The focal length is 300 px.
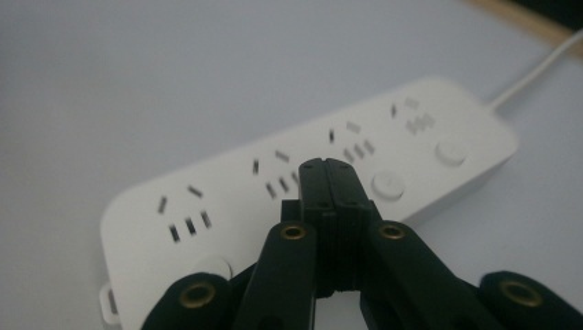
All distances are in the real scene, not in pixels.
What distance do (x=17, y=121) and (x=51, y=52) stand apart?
69mm

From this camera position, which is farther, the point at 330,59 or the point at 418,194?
the point at 330,59

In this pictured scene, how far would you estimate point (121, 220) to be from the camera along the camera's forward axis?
0.117 m

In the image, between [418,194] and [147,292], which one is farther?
[418,194]

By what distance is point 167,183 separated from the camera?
0.128m

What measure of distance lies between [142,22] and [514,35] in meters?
0.335

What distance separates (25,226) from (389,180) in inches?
6.85

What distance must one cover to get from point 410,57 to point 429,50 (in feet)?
0.075

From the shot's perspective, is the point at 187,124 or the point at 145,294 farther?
the point at 187,124

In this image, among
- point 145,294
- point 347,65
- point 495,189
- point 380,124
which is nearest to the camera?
point 145,294

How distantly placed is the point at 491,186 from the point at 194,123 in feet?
0.608

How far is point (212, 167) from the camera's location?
0.134 m

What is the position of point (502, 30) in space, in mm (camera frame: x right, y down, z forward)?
(200, -127, 280)

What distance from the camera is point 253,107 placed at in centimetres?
20.1

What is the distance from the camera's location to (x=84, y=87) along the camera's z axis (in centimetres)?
20.0

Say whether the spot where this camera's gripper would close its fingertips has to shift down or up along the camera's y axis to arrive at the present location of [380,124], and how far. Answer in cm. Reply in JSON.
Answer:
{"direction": "up", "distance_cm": 2.8}

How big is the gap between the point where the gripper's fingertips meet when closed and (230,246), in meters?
0.040

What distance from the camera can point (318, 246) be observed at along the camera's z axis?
7.5 cm

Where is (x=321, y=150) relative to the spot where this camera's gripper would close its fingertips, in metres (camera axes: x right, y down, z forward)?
(0.006, -0.013, 0.032)

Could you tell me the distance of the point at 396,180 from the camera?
13.5cm

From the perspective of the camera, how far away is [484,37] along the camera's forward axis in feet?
0.889

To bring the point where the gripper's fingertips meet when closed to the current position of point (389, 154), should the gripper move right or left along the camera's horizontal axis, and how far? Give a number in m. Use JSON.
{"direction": "right", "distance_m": 0.039}

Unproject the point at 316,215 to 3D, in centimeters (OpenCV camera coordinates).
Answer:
(0.6, 1.3, 7.5)

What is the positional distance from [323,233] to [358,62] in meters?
0.195

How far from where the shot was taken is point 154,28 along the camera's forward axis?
24.5 centimetres

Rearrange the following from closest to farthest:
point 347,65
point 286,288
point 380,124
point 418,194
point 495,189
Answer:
point 286,288, point 418,194, point 380,124, point 495,189, point 347,65

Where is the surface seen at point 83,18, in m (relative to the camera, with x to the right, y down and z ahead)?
(-0.172, -0.121, 0.245)
